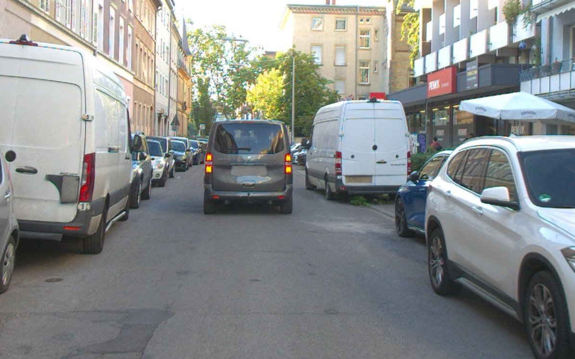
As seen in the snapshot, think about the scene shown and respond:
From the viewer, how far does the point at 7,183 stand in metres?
8.12

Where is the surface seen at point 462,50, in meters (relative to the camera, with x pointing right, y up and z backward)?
(11.98, 8.45, -53.43)

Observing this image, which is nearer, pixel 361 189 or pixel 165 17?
pixel 361 189

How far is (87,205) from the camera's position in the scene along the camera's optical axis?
9272 millimetres

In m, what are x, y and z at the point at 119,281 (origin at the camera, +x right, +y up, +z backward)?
(-1.86, -1.07, -8.60)

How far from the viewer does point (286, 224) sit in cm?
1414

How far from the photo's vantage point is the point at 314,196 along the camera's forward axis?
2150 centimetres

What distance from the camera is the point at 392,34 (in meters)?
79.2

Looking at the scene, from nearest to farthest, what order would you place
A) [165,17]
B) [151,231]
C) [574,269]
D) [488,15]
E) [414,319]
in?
[574,269] < [414,319] < [151,231] < [488,15] < [165,17]

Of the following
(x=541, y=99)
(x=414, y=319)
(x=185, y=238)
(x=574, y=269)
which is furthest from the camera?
(x=541, y=99)

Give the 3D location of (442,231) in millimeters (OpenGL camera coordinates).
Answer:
(1628, -521, -8292)

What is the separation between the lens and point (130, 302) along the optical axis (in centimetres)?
751

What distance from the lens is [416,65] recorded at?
66919 millimetres

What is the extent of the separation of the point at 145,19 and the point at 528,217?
152 ft

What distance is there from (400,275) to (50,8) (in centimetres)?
1851

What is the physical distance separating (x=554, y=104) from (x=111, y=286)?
17.1m

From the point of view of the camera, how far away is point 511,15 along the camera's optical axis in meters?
43.5

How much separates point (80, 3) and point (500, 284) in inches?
1010

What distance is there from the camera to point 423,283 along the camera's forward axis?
8800mm

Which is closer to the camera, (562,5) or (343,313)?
(343,313)

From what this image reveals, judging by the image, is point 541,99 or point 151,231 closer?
point 151,231

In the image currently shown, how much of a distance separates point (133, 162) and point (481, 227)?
9.16 metres

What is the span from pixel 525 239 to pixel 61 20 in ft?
77.1
